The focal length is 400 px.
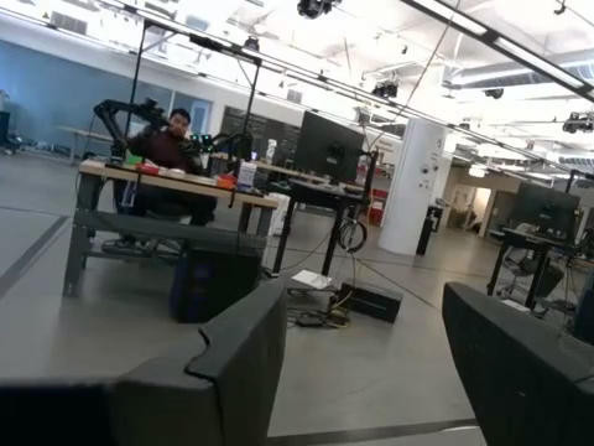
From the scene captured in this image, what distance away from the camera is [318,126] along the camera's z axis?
119.99 inches

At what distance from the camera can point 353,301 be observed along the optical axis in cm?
316.6

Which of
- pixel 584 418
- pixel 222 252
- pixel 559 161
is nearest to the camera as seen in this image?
pixel 584 418

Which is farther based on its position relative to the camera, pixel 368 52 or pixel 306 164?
pixel 368 52

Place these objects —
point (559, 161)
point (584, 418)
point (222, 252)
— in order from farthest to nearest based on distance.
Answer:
point (559, 161) > point (222, 252) > point (584, 418)

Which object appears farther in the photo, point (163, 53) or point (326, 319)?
point (163, 53)

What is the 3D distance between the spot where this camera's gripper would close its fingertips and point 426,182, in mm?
4933

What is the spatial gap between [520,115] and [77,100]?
557.9cm

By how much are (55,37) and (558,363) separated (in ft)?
20.92

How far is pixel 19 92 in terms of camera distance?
17.250 feet

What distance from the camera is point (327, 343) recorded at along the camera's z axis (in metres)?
2.48

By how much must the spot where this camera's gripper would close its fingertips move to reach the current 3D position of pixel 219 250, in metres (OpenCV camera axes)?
(-0.476, 0.147, 2.336)

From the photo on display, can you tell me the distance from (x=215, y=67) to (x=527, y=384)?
5370 mm

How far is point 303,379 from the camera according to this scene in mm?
2054

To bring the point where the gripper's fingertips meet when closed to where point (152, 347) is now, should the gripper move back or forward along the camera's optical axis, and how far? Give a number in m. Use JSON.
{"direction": "forward", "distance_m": 1.919}

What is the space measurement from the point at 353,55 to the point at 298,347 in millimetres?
4073

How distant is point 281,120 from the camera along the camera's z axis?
16.812 ft

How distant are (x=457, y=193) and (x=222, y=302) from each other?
3.79 m

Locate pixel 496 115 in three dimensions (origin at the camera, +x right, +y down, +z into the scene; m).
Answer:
(2.491, -1.336, 4.799)

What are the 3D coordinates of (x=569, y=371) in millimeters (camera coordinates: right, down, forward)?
(42, 23, 58)

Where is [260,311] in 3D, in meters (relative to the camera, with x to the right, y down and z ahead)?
(-0.007, 0.019, 0.085)

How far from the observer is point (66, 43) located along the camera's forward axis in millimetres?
5208

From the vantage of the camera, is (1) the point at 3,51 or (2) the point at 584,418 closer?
(2) the point at 584,418

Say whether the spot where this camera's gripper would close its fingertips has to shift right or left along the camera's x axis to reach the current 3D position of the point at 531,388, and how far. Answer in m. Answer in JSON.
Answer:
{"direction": "right", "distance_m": 0.021}

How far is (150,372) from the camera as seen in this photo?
0.06 meters

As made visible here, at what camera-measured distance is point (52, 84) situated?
5.27 m

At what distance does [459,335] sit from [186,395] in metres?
0.07
